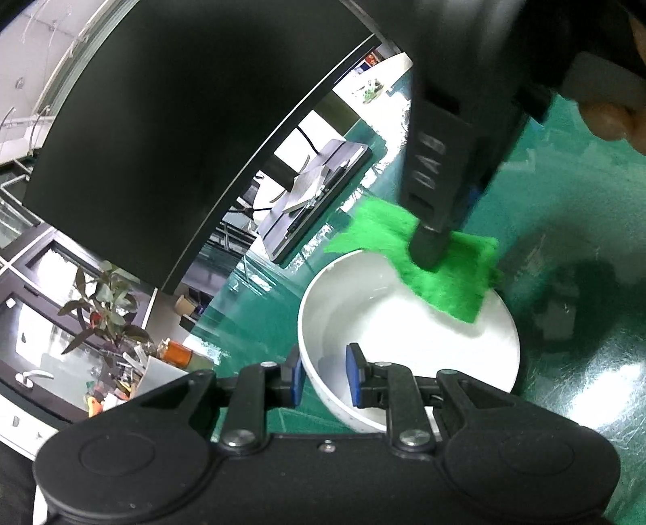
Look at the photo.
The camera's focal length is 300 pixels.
[request] In this image, which is closer: the cloth @ (448, 269) or the spot at pixel (178, 318)?
[reply] The cloth @ (448, 269).
[request] Nearer to camera: the bowl @ (408, 335), or the spot at pixel (508, 166)?
[reply] The bowl @ (408, 335).
[request] What's the spatial distance between the spot at pixel (271, 266) and the spot at pixel (104, 222)?
[reply] 27.8 cm.
[request] How far is it from the bowl @ (408, 335) over to the cloth @ (448, 269)?
[reply] 4.8 cm.
